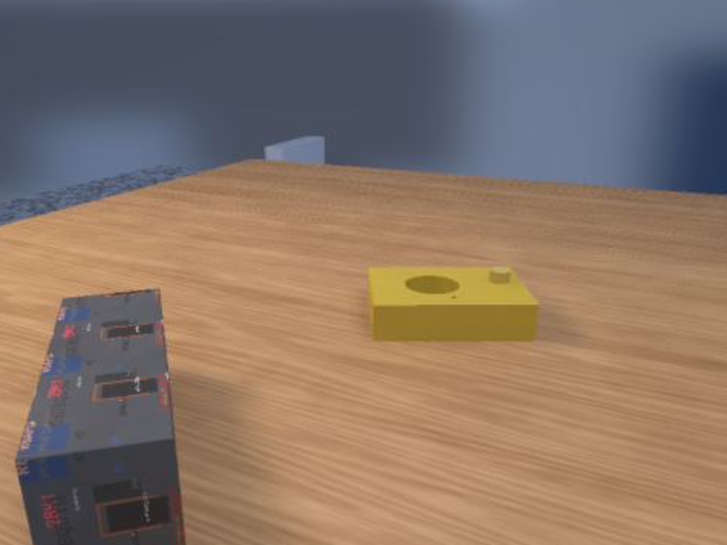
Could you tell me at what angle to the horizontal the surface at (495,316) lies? 90 degrees.
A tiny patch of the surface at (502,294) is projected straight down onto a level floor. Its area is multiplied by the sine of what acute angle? 90 degrees.
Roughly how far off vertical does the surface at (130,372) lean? 90 degrees.
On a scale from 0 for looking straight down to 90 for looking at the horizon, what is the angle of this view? 71 degrees.
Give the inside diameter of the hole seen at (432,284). 48 mm.
